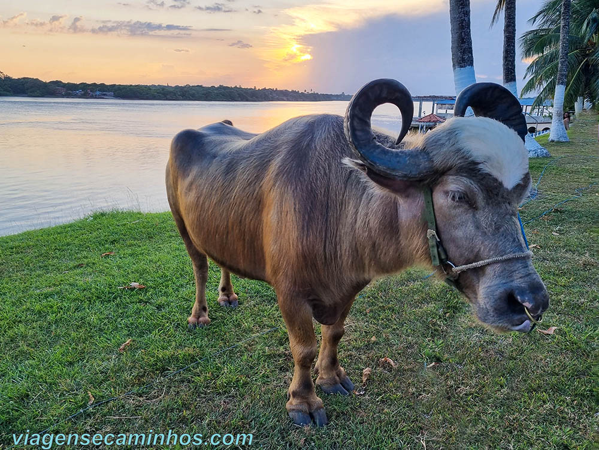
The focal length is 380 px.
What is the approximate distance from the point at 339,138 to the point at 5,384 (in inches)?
135

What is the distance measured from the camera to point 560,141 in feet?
59.5

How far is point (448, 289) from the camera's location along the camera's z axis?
4637 millimetres

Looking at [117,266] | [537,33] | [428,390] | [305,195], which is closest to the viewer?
[305,195]

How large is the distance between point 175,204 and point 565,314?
4366 mm

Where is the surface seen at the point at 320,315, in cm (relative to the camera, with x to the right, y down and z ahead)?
(16, 67, 278)

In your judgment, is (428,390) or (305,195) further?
(428,390)

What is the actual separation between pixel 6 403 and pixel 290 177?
114 inches

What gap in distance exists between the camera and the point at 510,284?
1.79 metres

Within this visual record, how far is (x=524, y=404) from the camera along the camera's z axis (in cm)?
294

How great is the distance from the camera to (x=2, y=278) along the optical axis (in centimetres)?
538

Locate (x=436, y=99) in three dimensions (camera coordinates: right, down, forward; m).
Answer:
(13.96, -12.74, 38.25)

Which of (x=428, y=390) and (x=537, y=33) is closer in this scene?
(x=428, y=390)

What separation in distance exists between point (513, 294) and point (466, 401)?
5.40 ft

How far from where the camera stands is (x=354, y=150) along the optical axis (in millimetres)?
1924

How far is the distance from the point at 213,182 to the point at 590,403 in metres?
3.46

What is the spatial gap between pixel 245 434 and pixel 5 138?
27.0 m

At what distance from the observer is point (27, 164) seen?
16312mm

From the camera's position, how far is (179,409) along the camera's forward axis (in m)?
3.02

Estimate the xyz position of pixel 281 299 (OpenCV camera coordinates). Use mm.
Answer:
(-125, 529, 2660)

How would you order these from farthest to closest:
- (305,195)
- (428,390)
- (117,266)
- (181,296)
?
(117,266) → (181,296) → (428,390) → (305,195)

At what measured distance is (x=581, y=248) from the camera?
216 inches

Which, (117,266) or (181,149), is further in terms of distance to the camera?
(117,266)
